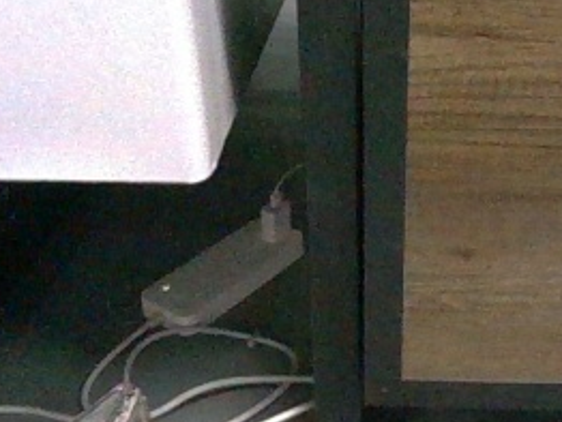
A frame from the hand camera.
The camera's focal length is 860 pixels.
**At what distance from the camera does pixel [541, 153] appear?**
That's 552 mm.

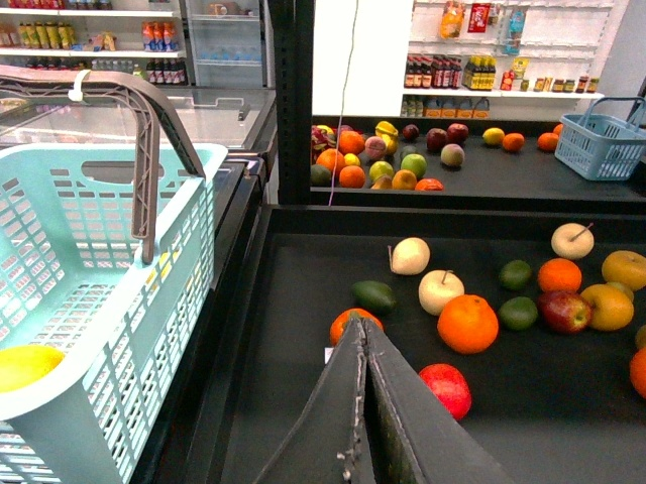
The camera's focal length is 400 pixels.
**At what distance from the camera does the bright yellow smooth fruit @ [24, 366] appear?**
That's 365 mm.

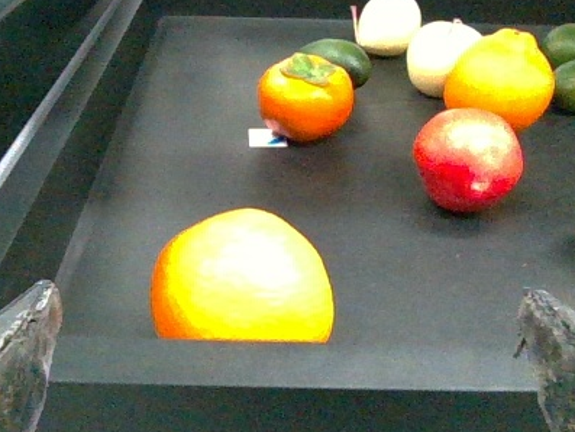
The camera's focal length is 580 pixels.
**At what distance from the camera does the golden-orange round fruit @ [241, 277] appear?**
That's 280 mm.

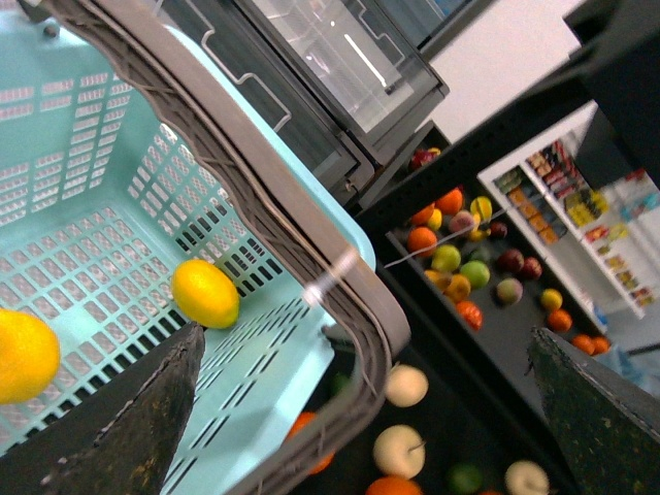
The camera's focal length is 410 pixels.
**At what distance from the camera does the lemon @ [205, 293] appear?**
That's 412 mm.

